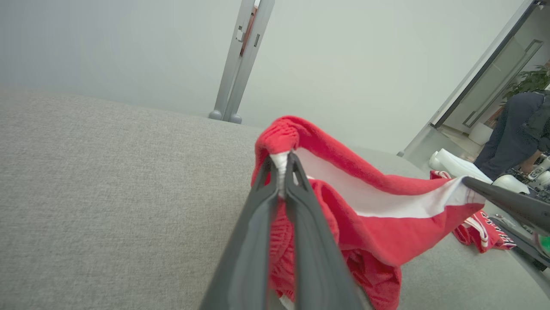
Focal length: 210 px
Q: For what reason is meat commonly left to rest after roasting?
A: Resting allows the juices to redistribute, so that the meat loses less moisture when it is carved.
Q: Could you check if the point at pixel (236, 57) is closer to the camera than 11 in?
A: no
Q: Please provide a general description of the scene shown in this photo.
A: A dark gripper reaches over a grey surface and holds a piece of red and white fabric, part of which is stretched out towards the right. A pale wall or panel with a metallic vertical strip stands behind the surface. Further items, including more red and white fabric, and some greenery are visible towards the right edge.
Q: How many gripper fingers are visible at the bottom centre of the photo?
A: Two gripper fingers are visible at the bottom centre.
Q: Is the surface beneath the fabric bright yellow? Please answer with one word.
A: No
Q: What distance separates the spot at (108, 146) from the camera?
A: about 9.4 in
